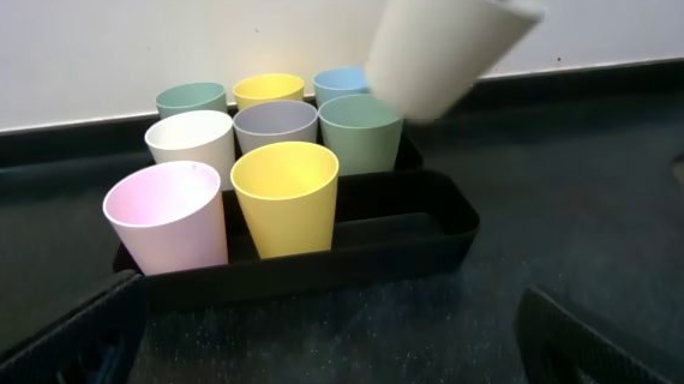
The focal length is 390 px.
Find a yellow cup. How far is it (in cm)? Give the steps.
Location: (286, 173)
Edges: (281, 143), (296, 253)
Span in the image = √((296 − 281)² + (253 − 143)²) = 111 px
Real span ≈ 8.7 cm
Depth = focal length × real span ÷ span in the image = 390 × 8.7 ÷ 111 = 30.6 cm
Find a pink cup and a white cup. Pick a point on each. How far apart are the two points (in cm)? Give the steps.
Pink cup: at (163, 205), depth ≈ 29.6 cm
White cup: at (190, 126), depth ≈ 37.7 cm
Offset across the image ≈ 7.2 cm
Depth offset = 37.7 − 29.6 = 8.1 cm
Total distance = √(offset across the image² + depth offset²) = √(7.2² + 8.1²) = 10.8 cm
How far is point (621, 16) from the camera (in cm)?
48.2
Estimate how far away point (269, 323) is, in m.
0.270
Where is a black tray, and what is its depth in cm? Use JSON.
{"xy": [406, 216], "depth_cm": 35.4}
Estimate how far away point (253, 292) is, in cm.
27.9
